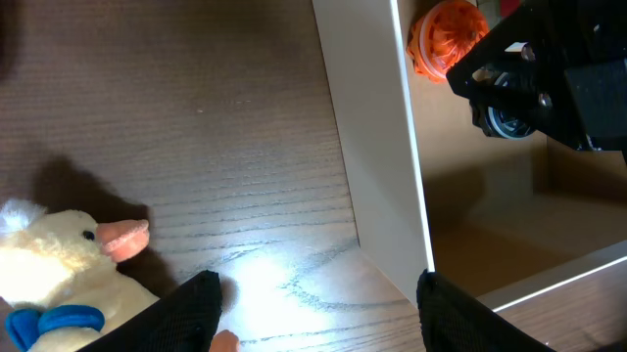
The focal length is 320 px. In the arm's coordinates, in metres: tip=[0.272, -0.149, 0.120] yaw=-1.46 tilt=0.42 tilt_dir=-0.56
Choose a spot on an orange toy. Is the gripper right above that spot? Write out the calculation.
Orange toy: pixel (449, 29)
Where the gripper would land: (264, 200)
Error right in the picture ≈ 0.118 m
Error up in the picture ≈ 0.116 m
Picture right, in the arm's axes = (cos(yaw), sin(yaw)) = (cos(-1.46), sin(-1.46)) = (0.111, -0.994)
Picture up, in the arm's axes = (-sin(yaw), cos(yaw)) = (0.994, 0.111)
Move = error right × picture right + error up × picture up = 0.118 × (0.111, -0.994) + 0.116 × (0.994, 0.111) = (0.128, -0.104) m
New position = tip + move = (0.272, -0.149) + (0.128, -0.104) = (0.400, -0.253) m
Length of the move = √(0.128² + (-0.104)²) = 0.165 m
Lined up (within 0.02 m)? 0.165 ≥ 0.02, so no
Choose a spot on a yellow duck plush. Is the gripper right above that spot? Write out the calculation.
Yellow duck plush: pixel (71, 294)
Where the gripper would land: (264, 200)
Error right in the picture ≈ -0.098 m
Error up in the picture ≈ -0.032 m
Picture right, in the arm's axes = (cos(yaw), sin(yaw)) = (cos(-1.46), sin(-1.46)) = (0.111, -0.994)
Picture up, in the arm's axes = (-sin(yaw), cos(yaw)) = (0.994, 0.111)
Move = error right × picture right + error up × picture up = -0.098 × (0.111, -0.994) + (-0.032) × (0.994, 0.111) = (-0.043, 0.094) m
New position = tip + move = (0.272, -0.149) + (-0.043, 0.094) = (0.229, -0.055) m
Length of the move = √((-0.043)² + 0.094²) = 0.103 m
Lined up (within 0.02 m)? 0.103 ≥ 0.02, so no
